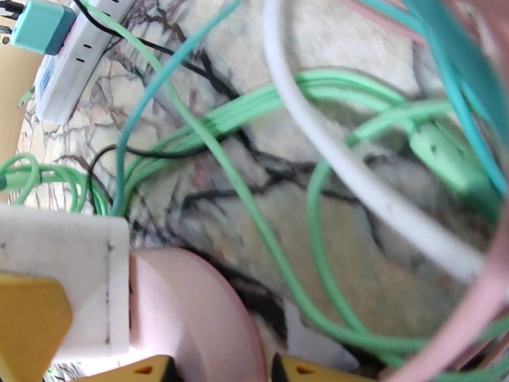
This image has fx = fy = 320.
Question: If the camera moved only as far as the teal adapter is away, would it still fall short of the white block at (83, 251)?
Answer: no

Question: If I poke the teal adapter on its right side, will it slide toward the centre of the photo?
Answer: no

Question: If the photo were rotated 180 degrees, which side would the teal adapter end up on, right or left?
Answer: right

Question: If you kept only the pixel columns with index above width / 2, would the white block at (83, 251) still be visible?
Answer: no

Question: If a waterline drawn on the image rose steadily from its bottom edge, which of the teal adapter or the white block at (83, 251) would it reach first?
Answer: the white block

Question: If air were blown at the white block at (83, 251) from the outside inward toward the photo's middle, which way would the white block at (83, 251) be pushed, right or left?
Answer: right

